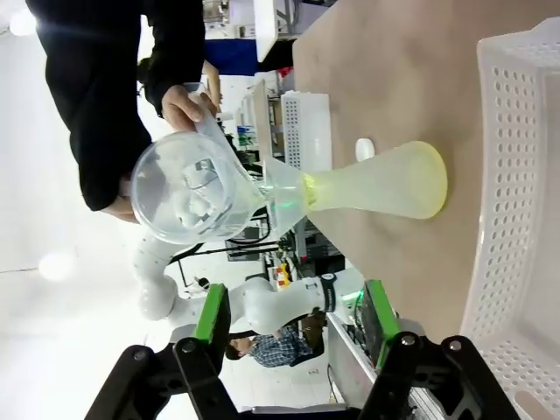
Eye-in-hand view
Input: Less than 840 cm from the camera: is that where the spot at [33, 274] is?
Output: Yes.
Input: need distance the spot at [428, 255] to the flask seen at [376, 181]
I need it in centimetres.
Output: Straight line: 15.5 cm.
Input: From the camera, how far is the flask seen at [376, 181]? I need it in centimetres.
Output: 35.6 cm, roughly.
